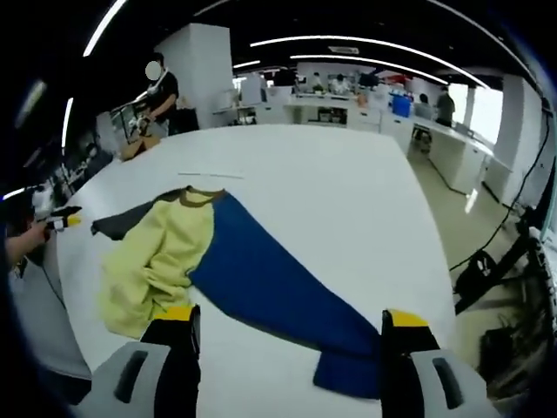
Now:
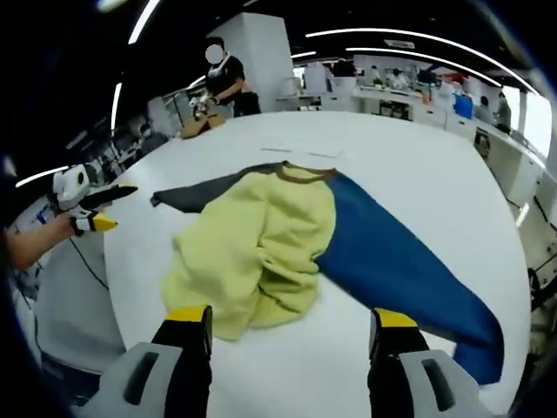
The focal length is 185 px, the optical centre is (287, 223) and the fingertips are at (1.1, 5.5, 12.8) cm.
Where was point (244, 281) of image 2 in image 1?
[137, 294]
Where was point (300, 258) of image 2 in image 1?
[174, 274]
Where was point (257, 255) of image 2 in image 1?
[143, 274]
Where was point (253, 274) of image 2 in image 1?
[143, 288]
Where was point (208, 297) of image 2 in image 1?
[119, 307]
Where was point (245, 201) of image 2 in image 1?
[150, 228]
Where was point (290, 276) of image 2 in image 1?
[165, 289]
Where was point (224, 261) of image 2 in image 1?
[126, 279]
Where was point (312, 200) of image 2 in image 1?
[196, 223]
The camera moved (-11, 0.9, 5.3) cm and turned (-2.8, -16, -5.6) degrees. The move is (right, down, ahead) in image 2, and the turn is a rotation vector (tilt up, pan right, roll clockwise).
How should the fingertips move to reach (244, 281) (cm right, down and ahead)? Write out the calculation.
Same point in image 1: (137, 294)
Lens distortion: too large to triangulate
Depth by eye ≈ 17.5 cm
Right of the camera ≈ -4.2 cm
Down from the camera ≈ 5.8 cm
From the fingertips = (right, down, depth) − fingertips = (-4.2, 5.8, 17.5) − (1.1, 5.5, 12.8) = (-5.3, 0.3, 4.7) cm
If I closed now, would that point be between the fingertips? no
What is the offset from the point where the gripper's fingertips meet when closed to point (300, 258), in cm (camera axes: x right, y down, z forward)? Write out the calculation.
Same point in image 1: (174, 274)
Lens distortion: too large to triangulate
Depth by eye ≈ 20.2 cm
Right of the camera = (x − centre x) × depth ÷ focal length = (300 − 287) × 20.2 ÷ 185 = 1.4 cm
Down from the camera = (y − centre y) × depth ÷ focal length = (258 − 223) × 20.2 ÷ 185 = 3.8 cm
From the fingertips = (right, down, depth) − fingertips = (1.4, 3.8, 20.2) − (1.1, 5.5, 12.8) = (0.3, -1.7, 7.4) cm
If I closed now, would that point be between the fingertips? no
